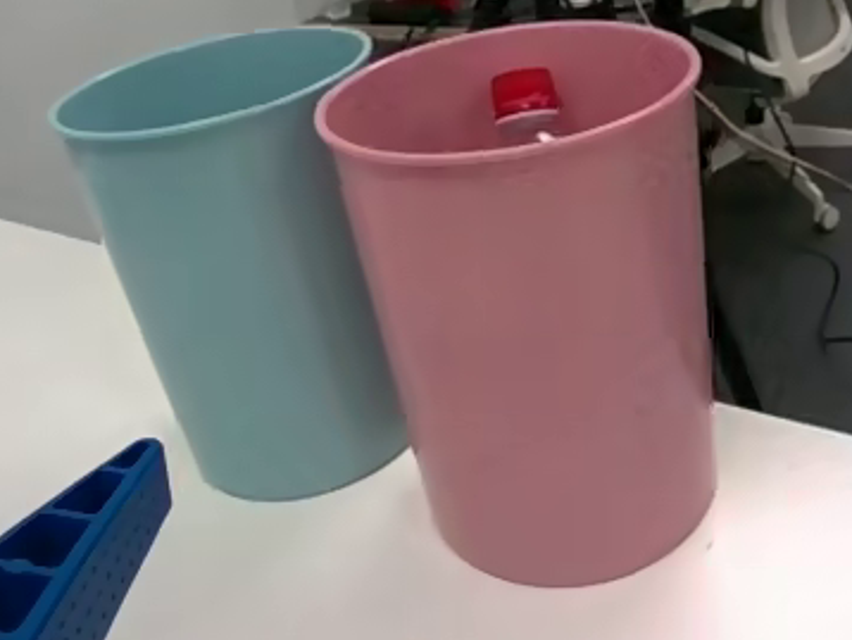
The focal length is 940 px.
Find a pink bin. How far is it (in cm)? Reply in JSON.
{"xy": [550, 358], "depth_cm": 36.8}
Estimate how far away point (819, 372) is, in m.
1.821
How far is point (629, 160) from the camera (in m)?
0.340
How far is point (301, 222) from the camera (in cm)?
44.2
